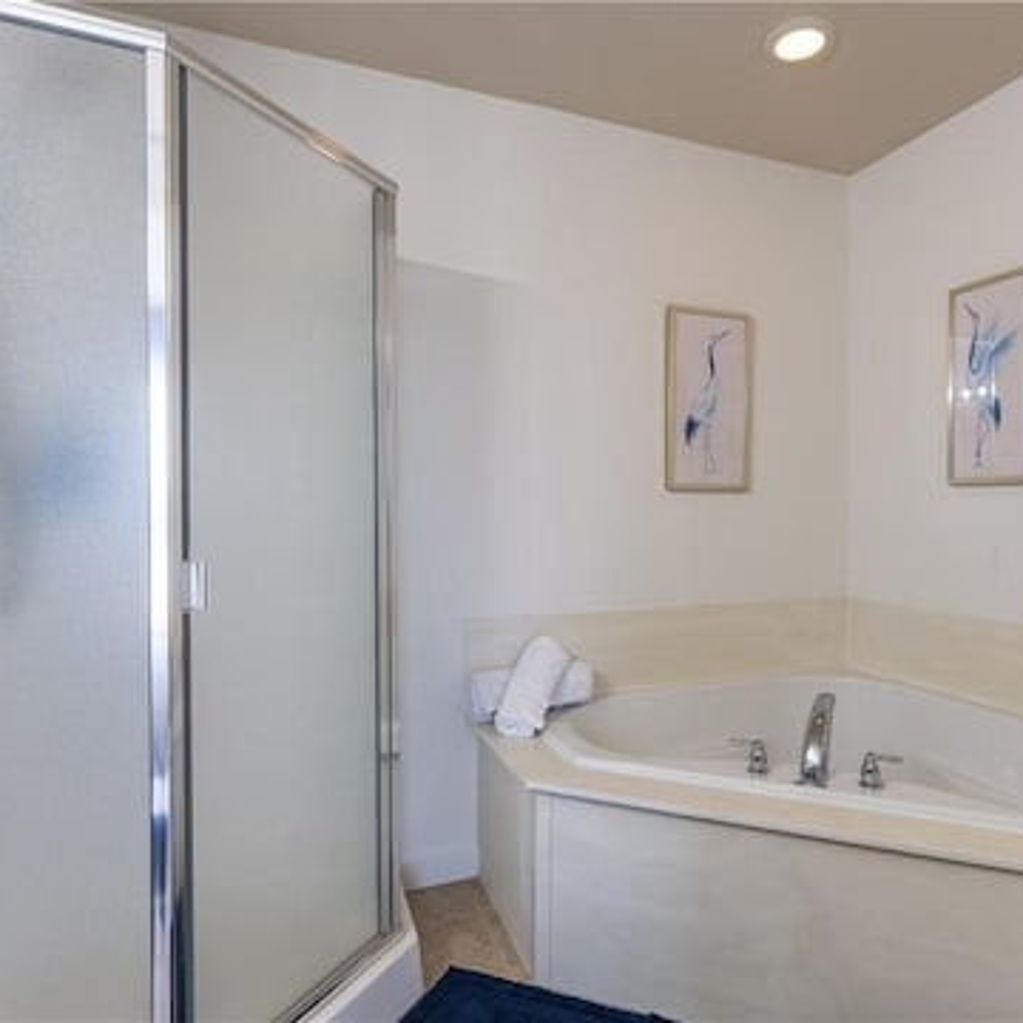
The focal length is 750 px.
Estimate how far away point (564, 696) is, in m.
2.234
